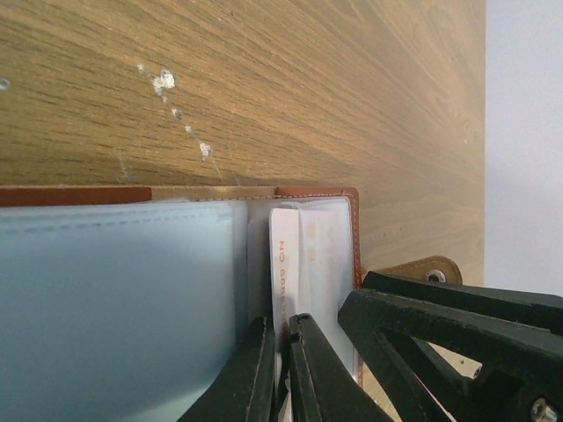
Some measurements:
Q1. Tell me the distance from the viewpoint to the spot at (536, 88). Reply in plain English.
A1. Its depth is about 50.2 cm.

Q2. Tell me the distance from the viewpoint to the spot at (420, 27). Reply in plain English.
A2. Its depth is about 23.7 cm.

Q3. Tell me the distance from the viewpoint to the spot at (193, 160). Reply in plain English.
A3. Its depth is about 8.5 cm.

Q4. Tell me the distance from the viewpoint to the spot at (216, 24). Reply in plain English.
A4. Its depth is about 9.0 cm.

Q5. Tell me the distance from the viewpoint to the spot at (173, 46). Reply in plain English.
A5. Its depth is about 8.0 cm.

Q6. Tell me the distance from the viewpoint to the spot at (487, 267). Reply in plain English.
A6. Its depth is about 54.7 cm.

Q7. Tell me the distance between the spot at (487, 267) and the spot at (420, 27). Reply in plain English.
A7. 44.4 cm or so.

